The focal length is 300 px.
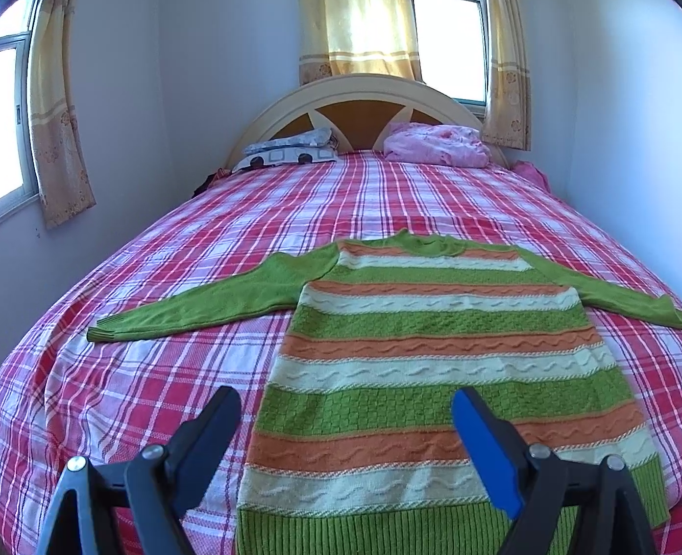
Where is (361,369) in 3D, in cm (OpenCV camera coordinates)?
(2.0, 8.8, 28.0)

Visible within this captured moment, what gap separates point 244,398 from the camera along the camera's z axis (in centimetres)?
26.5

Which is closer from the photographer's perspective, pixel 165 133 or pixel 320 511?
pixel 320 511

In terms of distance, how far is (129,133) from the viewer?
4.387 ft

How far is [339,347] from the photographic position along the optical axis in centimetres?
31.4

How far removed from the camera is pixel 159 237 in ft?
2.343

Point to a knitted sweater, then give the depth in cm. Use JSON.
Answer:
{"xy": [430, 365], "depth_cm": 27.3}

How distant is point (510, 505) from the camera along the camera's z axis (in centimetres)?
5.5

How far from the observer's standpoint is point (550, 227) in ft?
2.066

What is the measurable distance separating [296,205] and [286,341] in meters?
0.549

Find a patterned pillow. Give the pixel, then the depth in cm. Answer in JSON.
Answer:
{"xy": [294, 150], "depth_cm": 151.3}

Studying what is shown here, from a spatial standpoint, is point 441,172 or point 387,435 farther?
point 441,172

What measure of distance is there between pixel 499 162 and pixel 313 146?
1.149m

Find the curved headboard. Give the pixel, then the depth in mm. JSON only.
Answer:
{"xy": [363, 101], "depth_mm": 1592}

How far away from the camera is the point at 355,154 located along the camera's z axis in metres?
1.644

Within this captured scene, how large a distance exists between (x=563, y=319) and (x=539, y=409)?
154mm

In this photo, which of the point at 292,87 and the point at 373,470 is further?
the point at 292,87

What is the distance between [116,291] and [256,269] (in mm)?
313

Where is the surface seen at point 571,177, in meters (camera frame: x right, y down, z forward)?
(1.660, -0.788, 1.648)

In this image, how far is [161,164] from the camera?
1.708 meters
